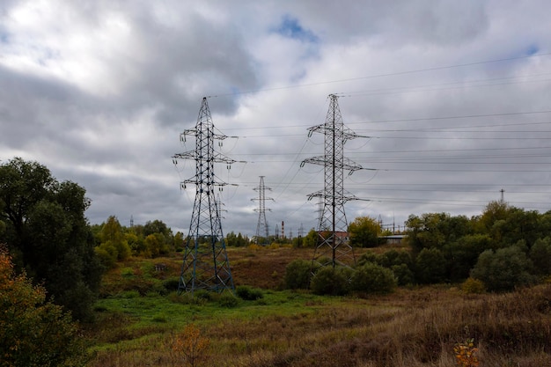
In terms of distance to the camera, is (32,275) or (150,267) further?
(150,267)

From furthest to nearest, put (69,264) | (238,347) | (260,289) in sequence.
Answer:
(260,289) → (69,264) → (238,347)

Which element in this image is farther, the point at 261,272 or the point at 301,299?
the point at 261,272

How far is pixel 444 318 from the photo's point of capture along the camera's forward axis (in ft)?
49.2

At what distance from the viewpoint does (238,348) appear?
18484 millimetres

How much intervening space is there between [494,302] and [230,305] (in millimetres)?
26399

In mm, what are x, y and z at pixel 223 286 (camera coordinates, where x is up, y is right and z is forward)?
(-11606, -5902, 43500)

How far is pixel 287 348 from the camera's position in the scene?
1630cm

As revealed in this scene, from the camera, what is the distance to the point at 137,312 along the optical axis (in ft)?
111

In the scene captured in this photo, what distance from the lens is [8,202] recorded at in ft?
91.7

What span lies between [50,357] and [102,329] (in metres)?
17.9

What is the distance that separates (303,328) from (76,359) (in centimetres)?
1435

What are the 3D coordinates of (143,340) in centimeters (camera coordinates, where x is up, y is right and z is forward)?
(-922, -775, 2272)

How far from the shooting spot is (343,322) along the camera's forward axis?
23.3 metres

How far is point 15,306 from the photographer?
10.6 metres

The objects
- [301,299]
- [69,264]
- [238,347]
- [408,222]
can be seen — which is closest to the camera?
[238,347]

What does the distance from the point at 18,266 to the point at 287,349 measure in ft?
68.0

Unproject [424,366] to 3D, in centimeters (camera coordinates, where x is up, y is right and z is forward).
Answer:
(-508, 414, 1070)

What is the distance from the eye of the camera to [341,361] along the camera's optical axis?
42.0 ft

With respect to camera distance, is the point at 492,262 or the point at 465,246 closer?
the point at 492,262

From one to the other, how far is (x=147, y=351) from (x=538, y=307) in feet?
57.4

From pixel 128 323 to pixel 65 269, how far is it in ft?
19.9

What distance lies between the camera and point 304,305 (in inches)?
1404
